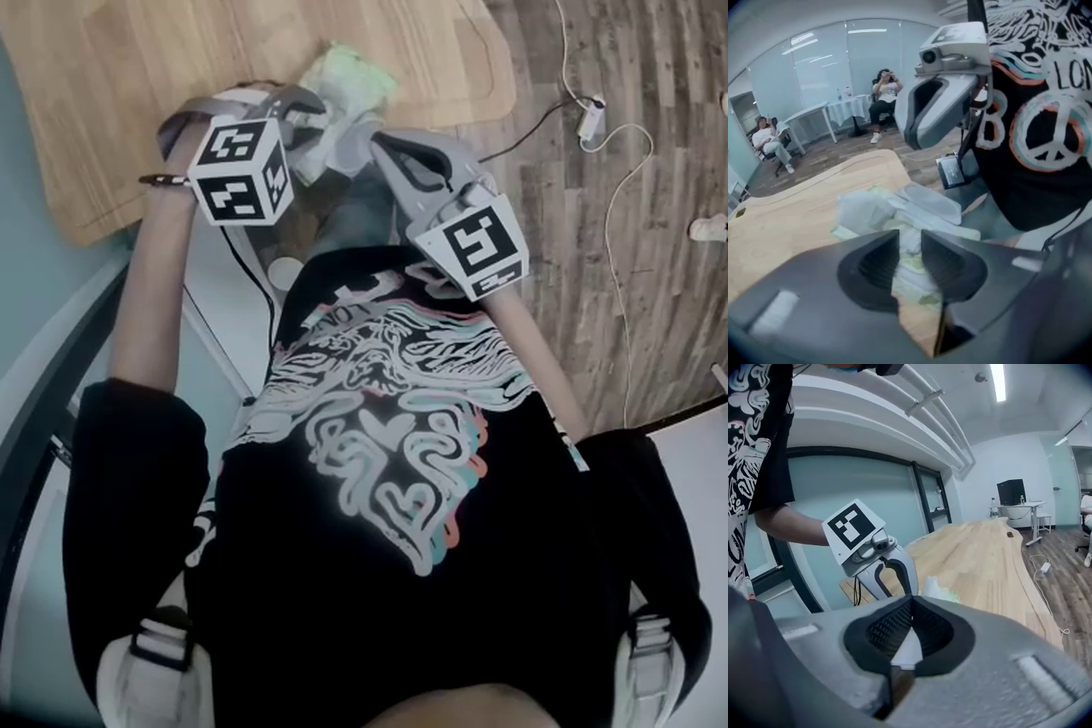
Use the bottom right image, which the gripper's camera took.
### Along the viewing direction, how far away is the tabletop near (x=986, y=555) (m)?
0.386 m

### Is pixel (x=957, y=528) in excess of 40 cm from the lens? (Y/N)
Y

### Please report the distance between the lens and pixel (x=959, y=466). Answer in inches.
94.0 in

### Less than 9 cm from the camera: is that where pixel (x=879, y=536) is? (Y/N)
N

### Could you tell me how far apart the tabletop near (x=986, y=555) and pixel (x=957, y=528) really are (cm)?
67.2 cm

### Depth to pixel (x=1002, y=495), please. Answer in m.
1.751 m

